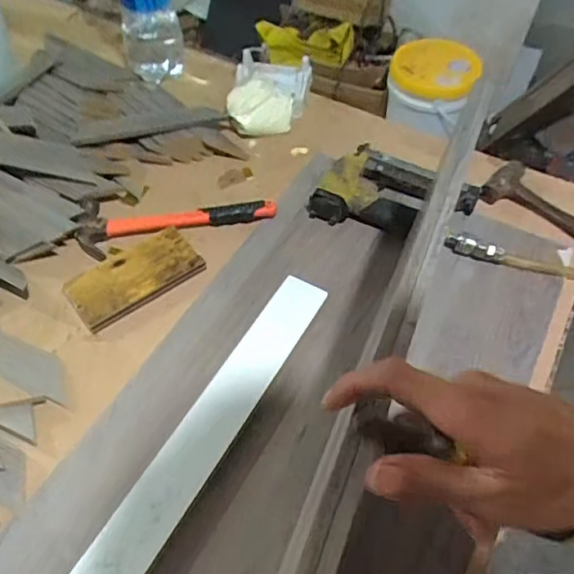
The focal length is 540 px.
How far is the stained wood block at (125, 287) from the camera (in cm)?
64.4
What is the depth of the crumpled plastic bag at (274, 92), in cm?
85.5
